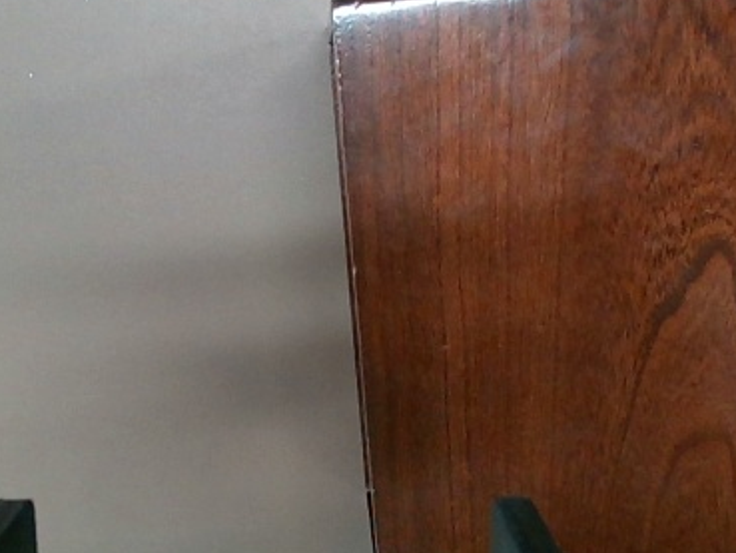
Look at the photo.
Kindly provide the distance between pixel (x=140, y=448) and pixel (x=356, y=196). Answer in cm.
Roughly 33.4 cm.
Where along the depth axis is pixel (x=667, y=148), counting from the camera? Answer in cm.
32.7 cm or so.
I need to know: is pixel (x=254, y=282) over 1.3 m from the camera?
No
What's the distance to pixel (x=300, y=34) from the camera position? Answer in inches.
It's about 19.8 in away.
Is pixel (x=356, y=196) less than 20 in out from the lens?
Yes
